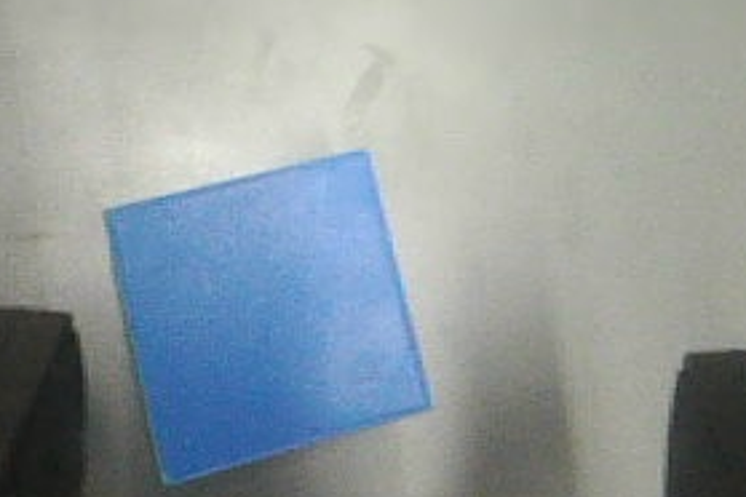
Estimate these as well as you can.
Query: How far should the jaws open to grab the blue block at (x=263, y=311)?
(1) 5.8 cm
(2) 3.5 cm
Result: 2
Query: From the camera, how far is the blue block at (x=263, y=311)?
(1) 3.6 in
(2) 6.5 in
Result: 2
